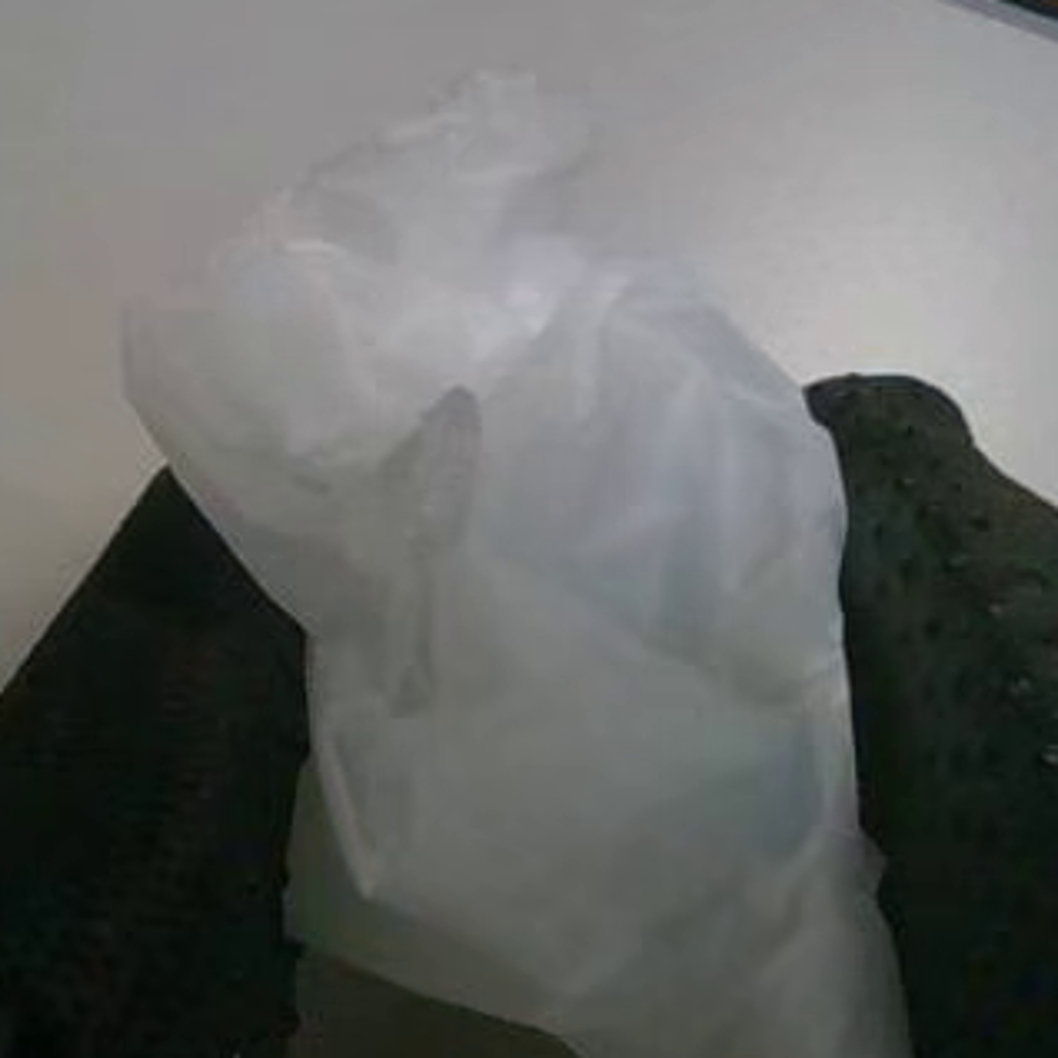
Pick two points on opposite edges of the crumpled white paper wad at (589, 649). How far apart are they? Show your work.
Real size ≈ 2.9 cm
Edges: (310, 738), (836, 571)
Apparent size = sqrt((836 - 310)^2 + (738 - 571)^2) = 552 px
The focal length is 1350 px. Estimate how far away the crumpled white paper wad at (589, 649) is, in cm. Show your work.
Distance from the camera = focal length * real size / apparent size = 1350 * 2.9 / 552 = 7.1 cm
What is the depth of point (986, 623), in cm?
6.3
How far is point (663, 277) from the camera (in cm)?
7.9
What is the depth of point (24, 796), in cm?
6.0
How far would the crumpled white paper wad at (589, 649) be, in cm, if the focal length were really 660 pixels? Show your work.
Distance from the camera = focal length * real size / apparent size = 660 * 2.9 / 552 = 3.5 cm
